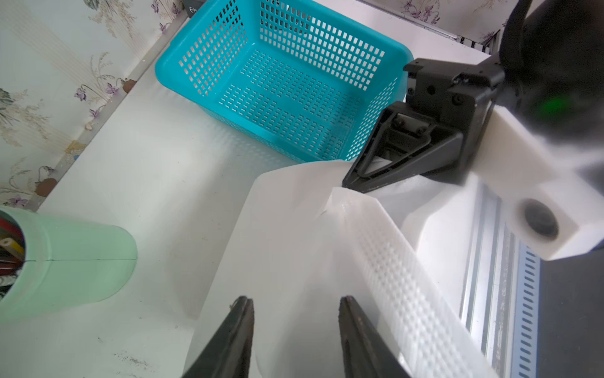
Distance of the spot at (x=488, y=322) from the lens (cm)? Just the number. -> 35.5
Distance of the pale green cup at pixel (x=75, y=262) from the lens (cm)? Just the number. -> 23.2
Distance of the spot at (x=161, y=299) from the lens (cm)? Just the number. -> 32.2
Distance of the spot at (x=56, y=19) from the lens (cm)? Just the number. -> 32.1
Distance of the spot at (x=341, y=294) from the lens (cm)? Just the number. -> 12.8
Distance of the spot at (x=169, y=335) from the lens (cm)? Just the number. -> 31.0
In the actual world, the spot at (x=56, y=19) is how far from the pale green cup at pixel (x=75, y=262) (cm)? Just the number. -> 35.0
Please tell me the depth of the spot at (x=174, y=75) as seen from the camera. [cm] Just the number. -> 32.8
